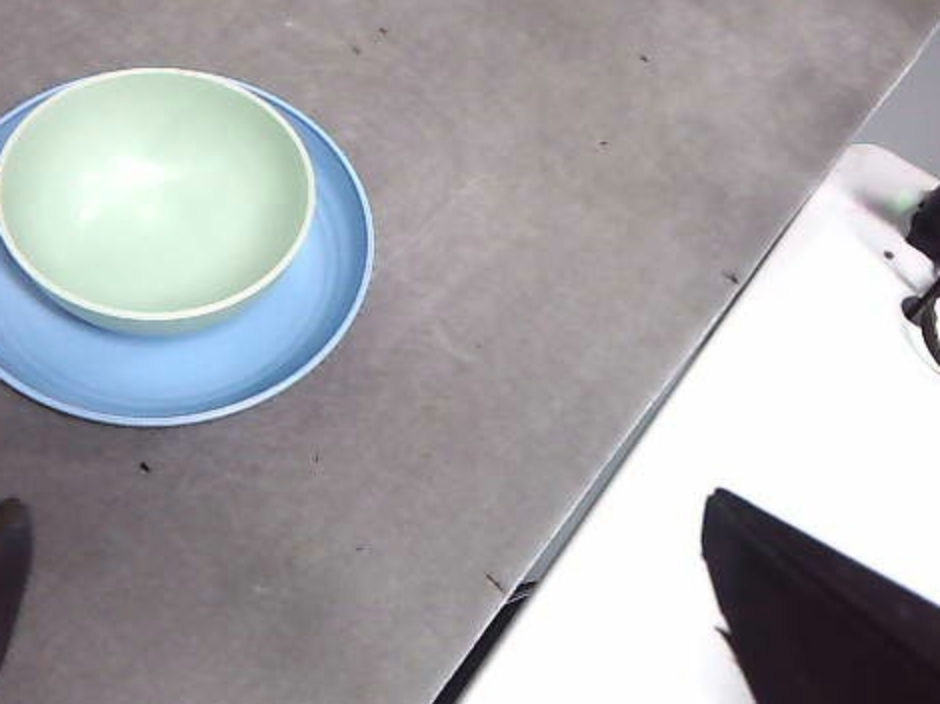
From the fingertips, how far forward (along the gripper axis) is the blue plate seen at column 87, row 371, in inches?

10.3 in

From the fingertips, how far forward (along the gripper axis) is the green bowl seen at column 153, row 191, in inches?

13.7 in

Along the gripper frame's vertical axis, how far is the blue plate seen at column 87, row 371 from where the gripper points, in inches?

down: 3.9 in

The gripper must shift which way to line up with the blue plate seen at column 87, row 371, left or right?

left

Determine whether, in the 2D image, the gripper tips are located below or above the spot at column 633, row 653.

above

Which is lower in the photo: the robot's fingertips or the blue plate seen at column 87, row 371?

the robot's fingertips

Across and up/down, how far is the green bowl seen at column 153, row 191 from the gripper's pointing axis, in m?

left: 0.112 m and down: 0.038 m

